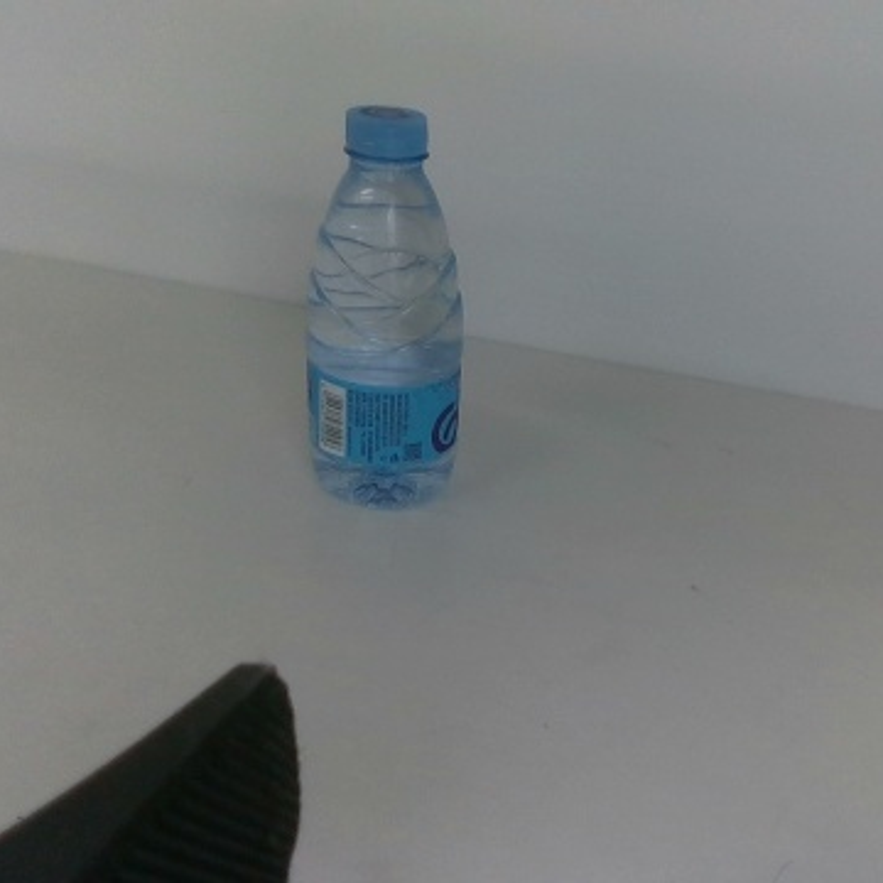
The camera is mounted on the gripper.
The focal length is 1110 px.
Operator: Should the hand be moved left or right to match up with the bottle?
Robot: left
